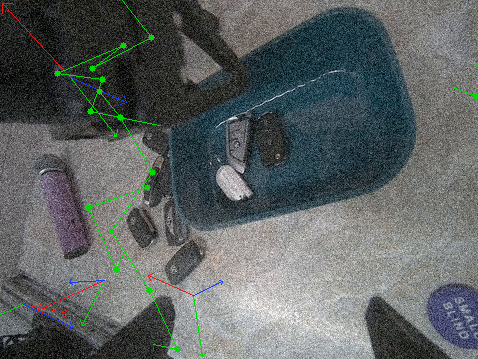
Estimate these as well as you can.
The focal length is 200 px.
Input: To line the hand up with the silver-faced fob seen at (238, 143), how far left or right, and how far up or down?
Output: 4.4 cm to the left, 1.5 cm up
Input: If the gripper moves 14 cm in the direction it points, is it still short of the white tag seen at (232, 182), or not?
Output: yes
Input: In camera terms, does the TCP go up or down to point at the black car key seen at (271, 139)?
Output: up
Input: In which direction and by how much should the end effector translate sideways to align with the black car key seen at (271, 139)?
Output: 0.1 cm to the right
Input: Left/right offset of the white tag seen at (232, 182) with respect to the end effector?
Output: 5.2 cm to the left
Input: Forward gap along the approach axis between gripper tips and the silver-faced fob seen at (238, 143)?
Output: 20.6 cm
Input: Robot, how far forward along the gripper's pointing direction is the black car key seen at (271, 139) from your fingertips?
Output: 18.6 cm
